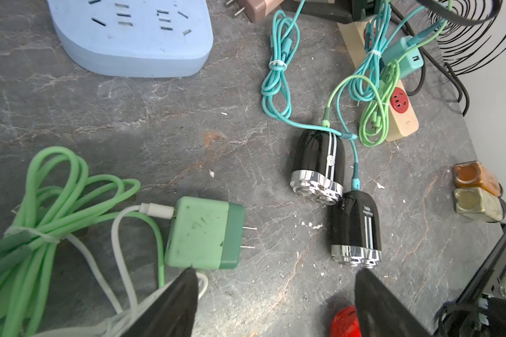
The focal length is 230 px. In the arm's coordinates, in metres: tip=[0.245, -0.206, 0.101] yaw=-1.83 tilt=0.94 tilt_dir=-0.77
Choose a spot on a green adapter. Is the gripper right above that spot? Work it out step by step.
Green adapter: pixel (204, 238)
Spot straight below the gripper: (220, 257)
Error right in the picture ≈ -0.011 m
Error up in the picture ≈ 0.011 m
Picture right, in the arm's axes = (cos(yaw), sin(yaw)) = (cos(-1.83), sin(-1.83)) = (-0.256, -0.967)
Picture up, in the arm's axes = (-sin(yaw), cos(yaw)) = (0.967, -0.256)
Move = error right * picture right + error up * picture up = -0.011 * (-0.256, -0.967) + 0.011 * (0.967, -0.256) = (0.013, 0.008) m
New position = tip + move = (0.245, -0.206) + (0.013, 0.008) = (0.258, -0.198) m
Length of the move = sqrt(0.013^2 + 0.008^2) = 0.015 m
Lined up (within 0.02 m)? 0.015 < 0.02, so yes
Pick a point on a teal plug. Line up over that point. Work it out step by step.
Teal plug: pixel (409, 59)
Spot straight below the gripper: (220, 257)
Error right in the picture ≈ 0.203 m
Error up in the picture ≈ 0.199 m
Picture right, in the arm's axes = (cos(yaw), sin(yaw)) = (cos(-1.83), sin(-1.83)) = (-0.256, -0.967)
Picture up, in the arm's axes = (-sin(yaw), cos(yaw)) = (0.967, -0.256)
Move = error right * picture right + error up * picture up = 0.203 * (-0.256, -0.967) + 0.199 * (0.967, -0.256) = (0.140, -0.247) m
New position = tip + move = (0.245, -0.206) + (0.140, -0.247) = (0.385, -0.453) m
Length of the move = sqrt(0.140^2 + (-0.247)^2) = 0.284 m
Lined up to begin with (within 0.02 m)? 0.284 >= 0.02, so no
